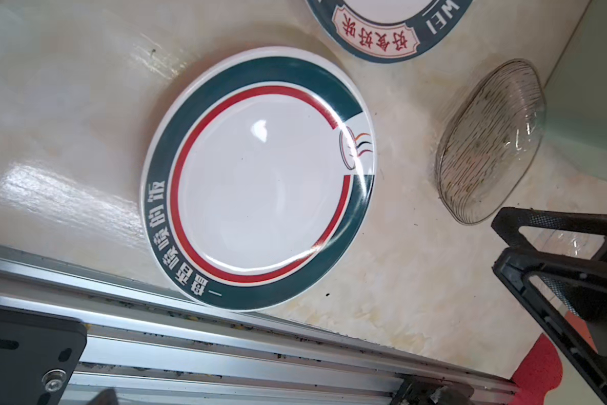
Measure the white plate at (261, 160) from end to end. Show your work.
Actual size ≈ 17.7 cm
Edge pixels: (216, 305), (301, 50)
Apparent size = sqrt((301 - 216)^2 + (305 - 50)^2) = 269 px
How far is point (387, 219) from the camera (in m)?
0.34
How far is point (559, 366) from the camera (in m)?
0.67
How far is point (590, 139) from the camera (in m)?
0.34
